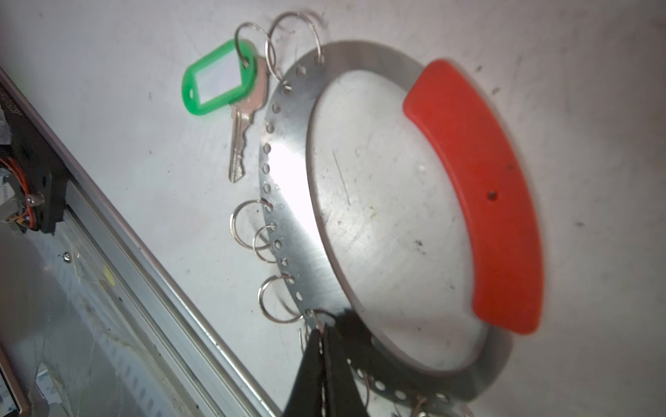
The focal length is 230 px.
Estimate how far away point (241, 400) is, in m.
0.14
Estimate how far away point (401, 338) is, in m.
0.09
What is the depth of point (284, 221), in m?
0.11
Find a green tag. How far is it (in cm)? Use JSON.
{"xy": [218, 80], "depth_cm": 10.9}
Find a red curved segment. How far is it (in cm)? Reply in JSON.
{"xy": [449, 112], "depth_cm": 7.2}
